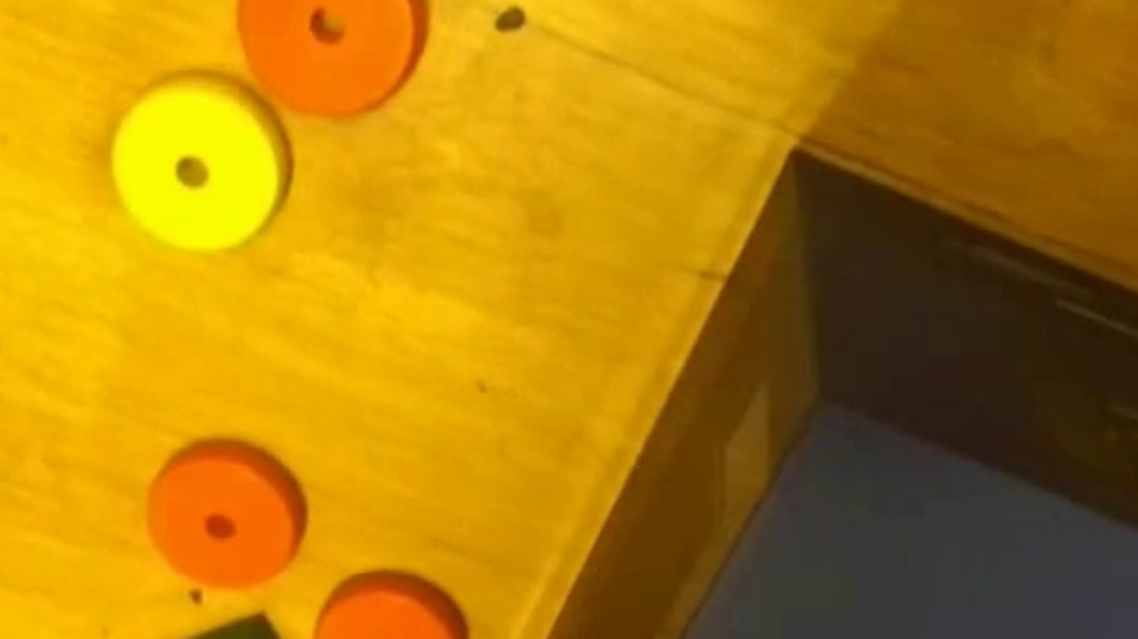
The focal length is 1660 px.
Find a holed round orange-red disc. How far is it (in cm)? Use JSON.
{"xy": [330, 5], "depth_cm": 32.2}
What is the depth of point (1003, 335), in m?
0.284
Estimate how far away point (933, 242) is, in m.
0.315
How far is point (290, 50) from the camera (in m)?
0.327
